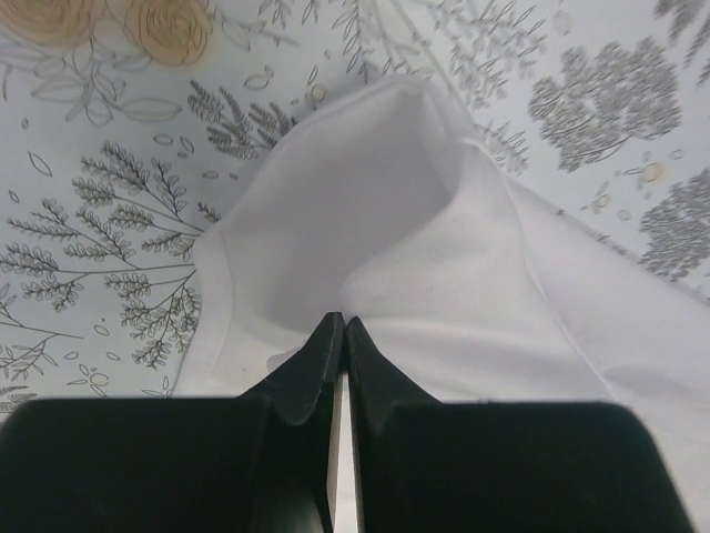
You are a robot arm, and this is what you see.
| pixel column 650, row 121 observed depth | 19.5 centimetres |
| real distance pixel column 474, row 471 to pixel column 650, row 121 | 22.5 centimetres |
| pixel column 638, row 84 camera depth | 18.6 centimetres |
